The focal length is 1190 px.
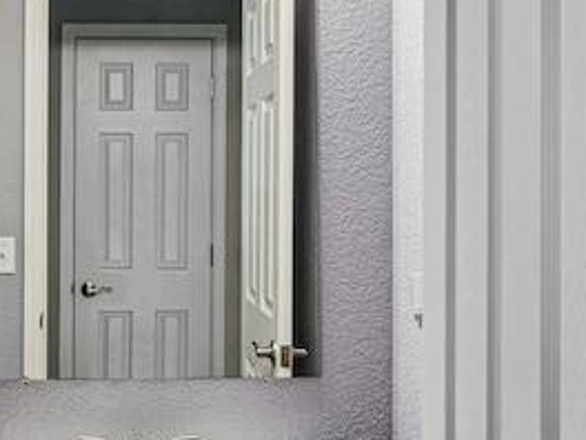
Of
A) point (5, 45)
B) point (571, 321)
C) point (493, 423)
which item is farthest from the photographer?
point (5, 45)

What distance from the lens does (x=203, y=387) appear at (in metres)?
2.23

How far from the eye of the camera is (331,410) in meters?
2.26

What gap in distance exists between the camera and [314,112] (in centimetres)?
224

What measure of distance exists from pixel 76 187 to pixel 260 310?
41 cm

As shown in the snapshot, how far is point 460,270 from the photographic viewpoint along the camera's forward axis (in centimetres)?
124

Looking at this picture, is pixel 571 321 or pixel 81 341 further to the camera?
pixel 81 341

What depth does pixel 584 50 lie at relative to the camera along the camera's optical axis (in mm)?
907

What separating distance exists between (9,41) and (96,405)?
0.70 metres

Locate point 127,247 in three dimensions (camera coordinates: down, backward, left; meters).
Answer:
(0.05, -2.20, 0.31)

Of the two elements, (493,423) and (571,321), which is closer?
(571,321)

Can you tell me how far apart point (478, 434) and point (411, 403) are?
95 centimetres

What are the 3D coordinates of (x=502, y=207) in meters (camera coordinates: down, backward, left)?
(-0.01, -1.09, -0.18)

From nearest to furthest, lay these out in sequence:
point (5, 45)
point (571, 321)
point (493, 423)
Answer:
point (571, 321) < point (493, 423) < point (5, 45)

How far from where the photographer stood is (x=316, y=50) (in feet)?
7.36

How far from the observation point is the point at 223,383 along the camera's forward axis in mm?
2229

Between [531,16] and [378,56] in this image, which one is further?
[378,56]

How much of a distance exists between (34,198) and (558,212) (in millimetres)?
1392

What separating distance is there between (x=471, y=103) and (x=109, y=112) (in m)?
1.12

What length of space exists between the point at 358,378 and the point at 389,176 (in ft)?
1.25

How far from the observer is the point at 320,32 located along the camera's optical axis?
2.25m

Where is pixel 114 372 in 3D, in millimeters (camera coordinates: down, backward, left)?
(283, -2197, 331)

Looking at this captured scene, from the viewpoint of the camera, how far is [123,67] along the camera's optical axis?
2.17 meters
